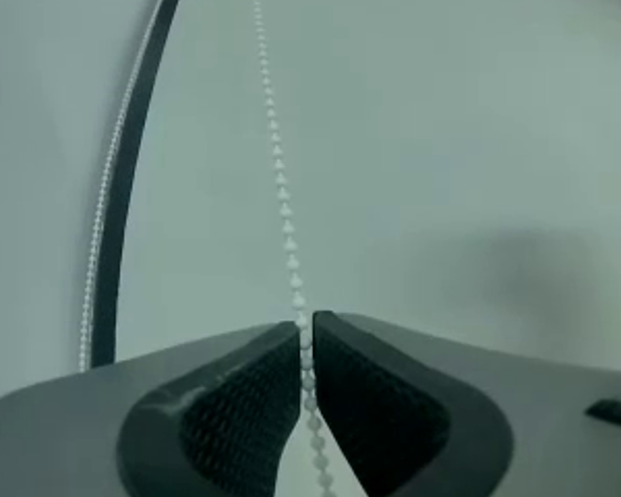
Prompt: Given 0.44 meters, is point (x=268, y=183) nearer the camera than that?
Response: yes

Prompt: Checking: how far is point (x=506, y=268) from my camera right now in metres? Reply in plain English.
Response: I'd estimate 0.302 meters.

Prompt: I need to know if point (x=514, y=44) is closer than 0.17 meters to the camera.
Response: no

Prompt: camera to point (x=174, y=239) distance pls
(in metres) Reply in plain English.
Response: Close to 0.244 meters.

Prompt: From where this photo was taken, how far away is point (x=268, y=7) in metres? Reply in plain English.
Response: 0.296 meters, roughly.

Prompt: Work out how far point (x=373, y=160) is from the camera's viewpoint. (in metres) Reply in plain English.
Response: 0.290 meters.

